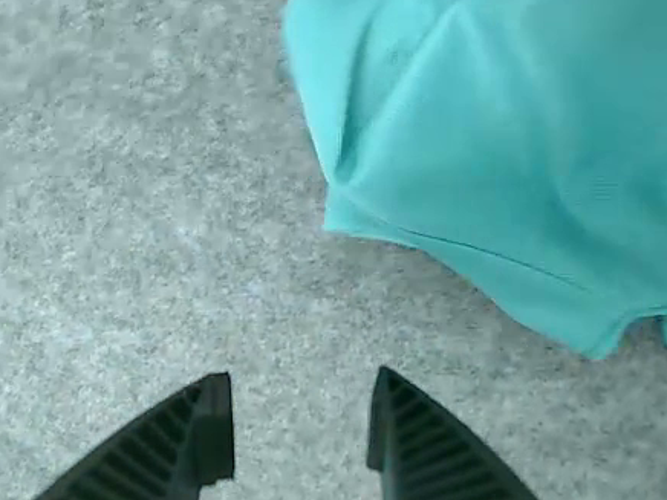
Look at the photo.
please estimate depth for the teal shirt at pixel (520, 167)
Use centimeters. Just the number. 18.6
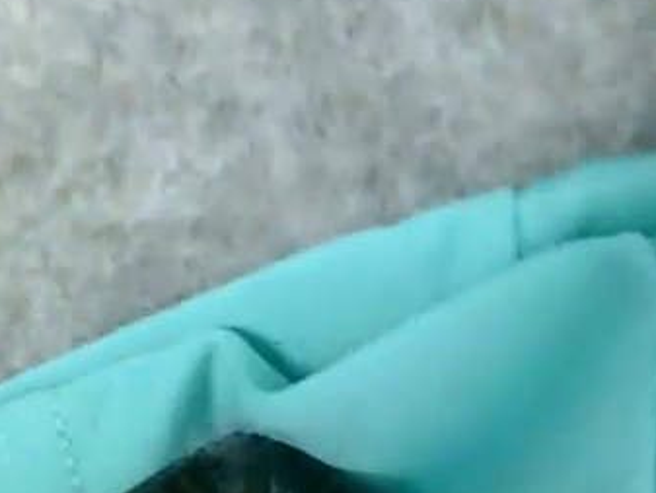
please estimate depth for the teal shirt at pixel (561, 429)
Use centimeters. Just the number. 10.9
